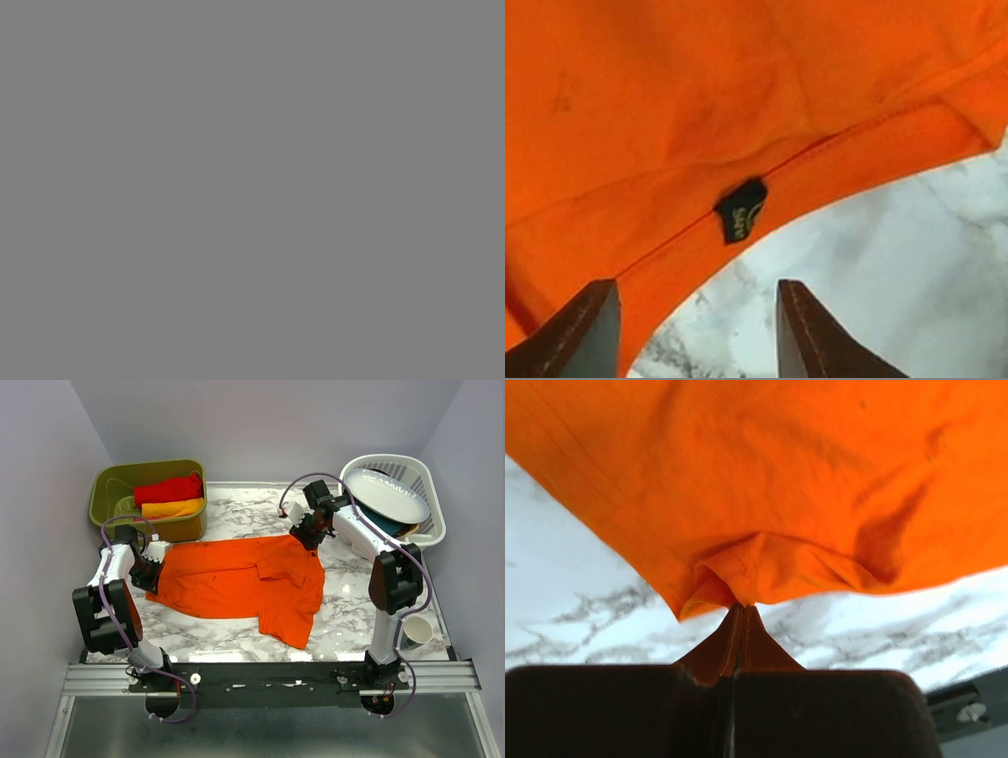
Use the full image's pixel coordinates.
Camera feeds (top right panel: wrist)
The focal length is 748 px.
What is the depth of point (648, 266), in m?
0.239
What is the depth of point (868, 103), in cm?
21.6
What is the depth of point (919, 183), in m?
0.245
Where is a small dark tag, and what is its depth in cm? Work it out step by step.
Pixel: (741, 207)
Edges: (723, 237), (752, 179)
Span in pixels = sqrt((752 - 723)**2 + (237 - 179)**2) = 65 px
Actual span ~ 2.0 cm
Distance from the camera = focal length * actual span / span in pixels = 748 * 2.0 / 65 = 23.0 cm
